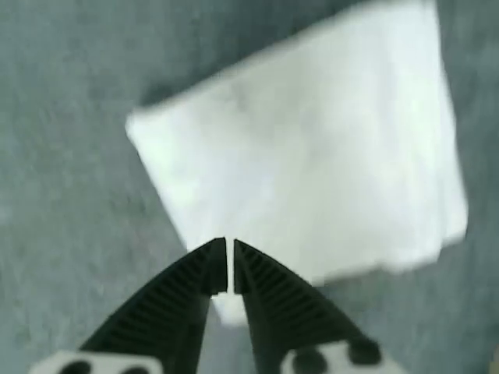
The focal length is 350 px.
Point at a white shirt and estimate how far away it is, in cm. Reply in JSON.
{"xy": [312, 156], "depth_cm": 21.8}
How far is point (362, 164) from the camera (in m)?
0.219
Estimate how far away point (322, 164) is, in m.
0.219
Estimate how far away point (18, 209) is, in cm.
22.6
